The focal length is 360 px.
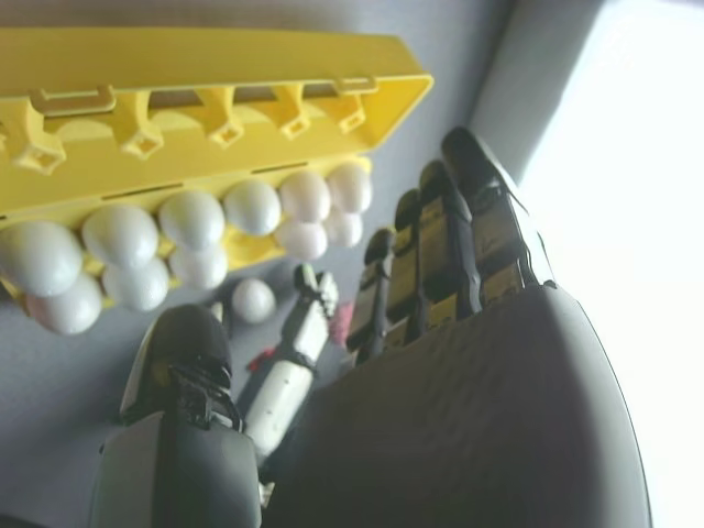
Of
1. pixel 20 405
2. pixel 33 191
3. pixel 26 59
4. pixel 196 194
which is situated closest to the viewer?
pixel 26 59

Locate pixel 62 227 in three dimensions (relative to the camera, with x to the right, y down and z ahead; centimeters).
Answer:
(-18.5, -3.2, 21.0)

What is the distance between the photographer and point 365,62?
217 millimetres

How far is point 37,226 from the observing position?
0.649 ft

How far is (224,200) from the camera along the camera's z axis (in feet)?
0.870

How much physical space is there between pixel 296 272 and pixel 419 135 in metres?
0.204

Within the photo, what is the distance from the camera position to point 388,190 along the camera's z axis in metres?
0.420

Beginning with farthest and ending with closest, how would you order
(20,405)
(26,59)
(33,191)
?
(20,405) → (33,191) → (26,59)

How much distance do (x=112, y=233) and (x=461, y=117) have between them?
35.4cm

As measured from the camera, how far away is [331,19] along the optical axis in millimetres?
252

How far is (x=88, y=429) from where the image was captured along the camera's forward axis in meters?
0.401

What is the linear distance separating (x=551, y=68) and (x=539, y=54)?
2.1 centimetres

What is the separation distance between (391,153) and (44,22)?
0.276 metres

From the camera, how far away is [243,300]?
374 mm

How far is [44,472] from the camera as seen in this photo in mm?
403

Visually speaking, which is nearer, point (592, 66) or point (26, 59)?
point (26, 59)

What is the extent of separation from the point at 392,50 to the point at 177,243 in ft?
0.631

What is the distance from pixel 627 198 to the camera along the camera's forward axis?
1.084 feet

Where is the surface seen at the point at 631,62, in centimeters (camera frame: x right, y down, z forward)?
(19.4, -16.6, 27.0)

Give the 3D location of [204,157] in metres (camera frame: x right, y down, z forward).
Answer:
(-0.115, -0.082, 0.242)

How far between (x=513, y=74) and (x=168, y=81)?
0.321 m

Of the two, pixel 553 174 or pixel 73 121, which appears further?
pixel 553 174

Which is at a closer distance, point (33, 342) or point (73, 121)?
point (73, 121)
